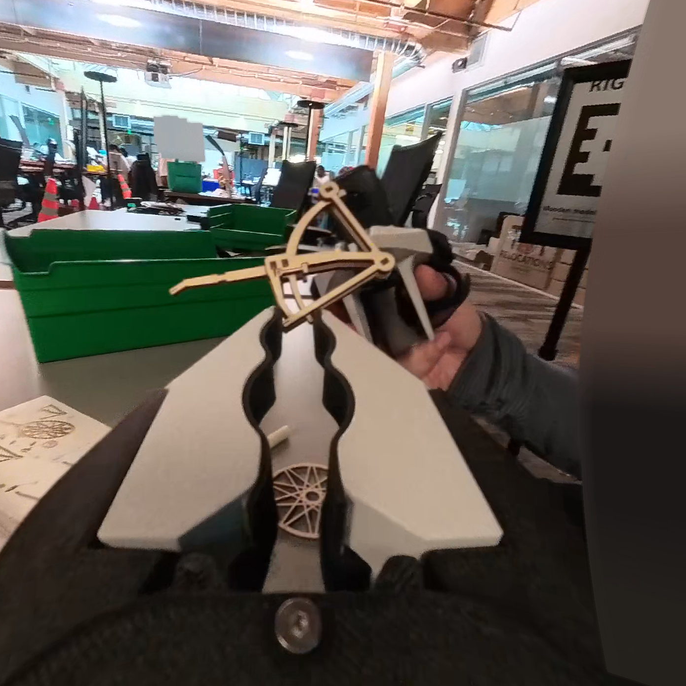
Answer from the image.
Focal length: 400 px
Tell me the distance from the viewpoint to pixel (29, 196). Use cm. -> 411.7
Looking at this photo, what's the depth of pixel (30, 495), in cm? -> 21.9
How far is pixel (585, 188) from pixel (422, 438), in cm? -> 91.9
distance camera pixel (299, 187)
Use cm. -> 224.4
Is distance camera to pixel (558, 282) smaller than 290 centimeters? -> no
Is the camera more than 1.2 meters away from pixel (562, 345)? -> yes
